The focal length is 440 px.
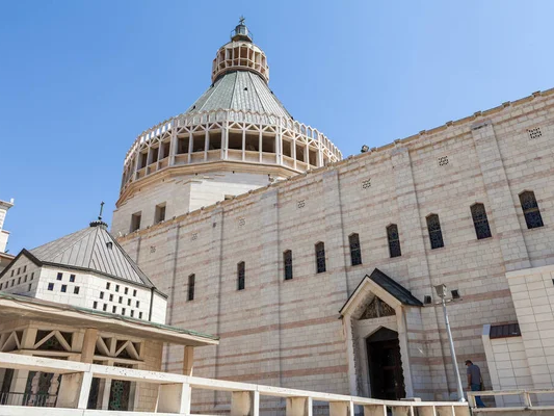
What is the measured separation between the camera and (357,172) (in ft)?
77.3

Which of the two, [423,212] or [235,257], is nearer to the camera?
[423,212]

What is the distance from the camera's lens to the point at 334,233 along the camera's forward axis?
22780 millimetres

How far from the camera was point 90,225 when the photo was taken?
21.0 m

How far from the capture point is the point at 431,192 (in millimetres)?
20784

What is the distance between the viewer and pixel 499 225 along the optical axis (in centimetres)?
1823

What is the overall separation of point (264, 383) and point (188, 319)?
7055 mm

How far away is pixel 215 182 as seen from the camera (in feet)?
115

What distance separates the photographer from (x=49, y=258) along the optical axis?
1644 cm

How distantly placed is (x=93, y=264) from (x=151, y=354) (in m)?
4.22

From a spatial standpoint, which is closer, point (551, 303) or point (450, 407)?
point (450, 407)

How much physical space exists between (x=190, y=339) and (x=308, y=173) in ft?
41.1

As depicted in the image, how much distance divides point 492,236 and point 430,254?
264 cm

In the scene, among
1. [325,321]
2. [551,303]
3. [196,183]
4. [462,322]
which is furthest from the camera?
[196,183]

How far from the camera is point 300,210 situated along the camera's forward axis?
2493 cm

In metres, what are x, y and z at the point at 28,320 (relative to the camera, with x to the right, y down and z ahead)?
(-8.03, 3.64, 14.17)

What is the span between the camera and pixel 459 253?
19.0 metres

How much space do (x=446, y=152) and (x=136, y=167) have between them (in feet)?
88.9

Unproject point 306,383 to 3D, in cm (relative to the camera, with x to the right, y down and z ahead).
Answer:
(138, 830, 2070)

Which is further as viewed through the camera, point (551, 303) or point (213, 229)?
point (213, 229)

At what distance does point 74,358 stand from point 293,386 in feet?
34.4

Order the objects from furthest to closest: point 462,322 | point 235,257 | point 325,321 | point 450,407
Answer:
point 235,257, point 325,321, point 462,322, point 450,407

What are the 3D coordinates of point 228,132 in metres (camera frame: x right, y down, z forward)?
(-4.09, -6.32, 36.62)
